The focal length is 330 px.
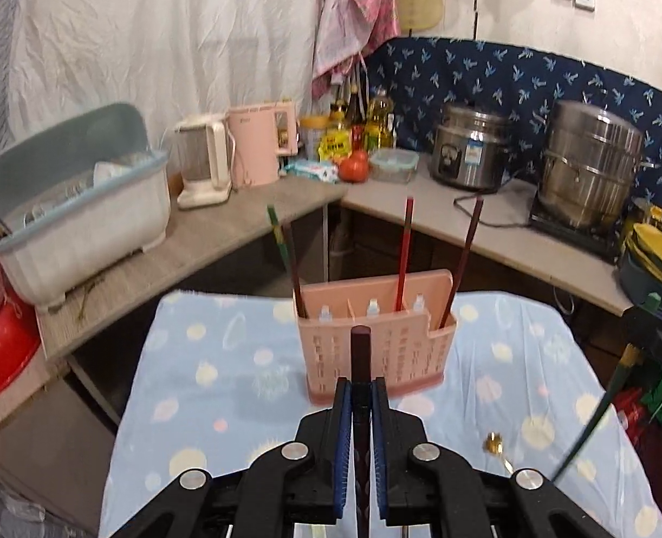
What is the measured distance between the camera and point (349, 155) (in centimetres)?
107.7

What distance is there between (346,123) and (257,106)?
0.356 meters

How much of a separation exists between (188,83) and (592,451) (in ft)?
3.817

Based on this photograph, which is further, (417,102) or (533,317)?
(417,102)

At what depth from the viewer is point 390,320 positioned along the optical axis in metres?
0.331

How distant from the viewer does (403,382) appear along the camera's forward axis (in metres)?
0.400

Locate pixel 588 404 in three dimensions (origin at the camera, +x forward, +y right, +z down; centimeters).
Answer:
(34.8, 37.3, 19.2)

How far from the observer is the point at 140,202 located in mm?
562

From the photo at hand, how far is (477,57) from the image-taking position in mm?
953

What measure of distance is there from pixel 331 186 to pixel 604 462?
86.9 cm

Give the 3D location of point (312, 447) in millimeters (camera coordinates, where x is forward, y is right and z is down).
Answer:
(80, -6, 47)

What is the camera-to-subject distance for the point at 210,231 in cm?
69.6

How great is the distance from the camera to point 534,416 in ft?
1.156

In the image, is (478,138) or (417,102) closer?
(478,138)

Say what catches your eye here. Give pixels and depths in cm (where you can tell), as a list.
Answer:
- steel steamer pot (591, 165): 59.3 cm
- gold spoon (499, 449): 32.1 cm
- dark brown chopstick (361, 490)
- L-shaped counter (187, 252): 62.7 cm
- pink utensil holder (377, 344)
- rice cooker (472, 149): 88.2 cm

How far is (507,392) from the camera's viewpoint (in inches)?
15.52

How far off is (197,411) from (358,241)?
0.797m

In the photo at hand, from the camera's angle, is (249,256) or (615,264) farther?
(249,256)
